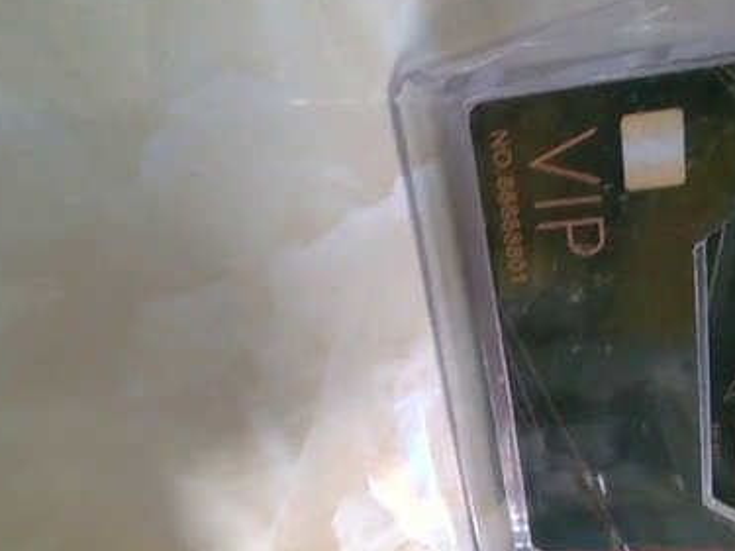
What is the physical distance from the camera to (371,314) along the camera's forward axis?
119mm

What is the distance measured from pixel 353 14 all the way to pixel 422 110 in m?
0.020

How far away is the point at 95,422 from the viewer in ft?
0.281

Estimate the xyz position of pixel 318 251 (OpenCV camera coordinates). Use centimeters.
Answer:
(-0.7, -0.3, 11.0)

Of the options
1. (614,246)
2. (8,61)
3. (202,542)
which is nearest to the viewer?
(8,61)

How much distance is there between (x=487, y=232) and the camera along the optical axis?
134mm

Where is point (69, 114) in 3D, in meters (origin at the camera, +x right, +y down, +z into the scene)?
(-0.031, -0.016, 0.082)

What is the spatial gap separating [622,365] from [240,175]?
0.076 metres

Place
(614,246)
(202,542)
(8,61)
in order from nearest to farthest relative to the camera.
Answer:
(8,61)
(202,542)
(614,246)

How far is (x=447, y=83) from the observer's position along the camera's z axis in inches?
5.08

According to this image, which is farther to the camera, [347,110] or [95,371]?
[347,110]

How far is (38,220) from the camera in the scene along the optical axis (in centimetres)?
8.0

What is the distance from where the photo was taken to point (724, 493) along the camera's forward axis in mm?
137

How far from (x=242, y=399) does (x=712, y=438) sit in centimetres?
8.6

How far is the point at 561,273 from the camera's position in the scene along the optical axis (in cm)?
13.2

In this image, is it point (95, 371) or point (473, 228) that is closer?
point (95, 371)

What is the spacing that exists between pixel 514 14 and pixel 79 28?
85 mm

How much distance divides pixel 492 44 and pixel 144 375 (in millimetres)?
85

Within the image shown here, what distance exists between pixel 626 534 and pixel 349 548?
0.062 m

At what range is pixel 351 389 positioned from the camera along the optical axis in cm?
11.7

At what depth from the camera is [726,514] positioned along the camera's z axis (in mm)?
139

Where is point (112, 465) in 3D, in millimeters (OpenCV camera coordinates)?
(-29, 22, 87)

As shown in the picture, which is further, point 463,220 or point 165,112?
point 463,220
